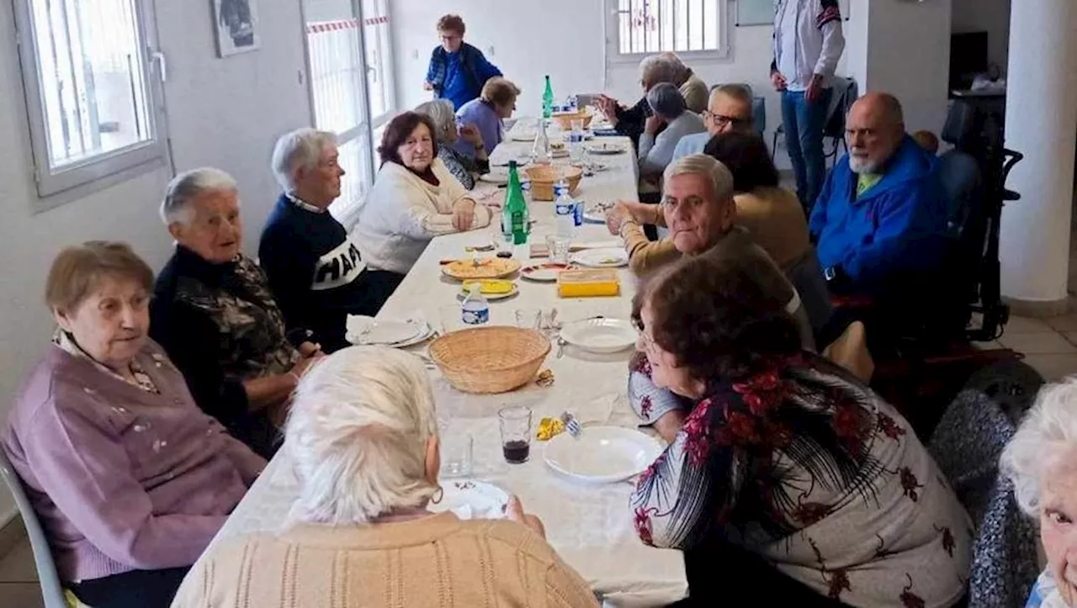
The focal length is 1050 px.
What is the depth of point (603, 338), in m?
2.535
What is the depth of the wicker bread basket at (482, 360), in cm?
235.0
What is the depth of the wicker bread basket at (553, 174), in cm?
442.2
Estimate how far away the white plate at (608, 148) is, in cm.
563.7
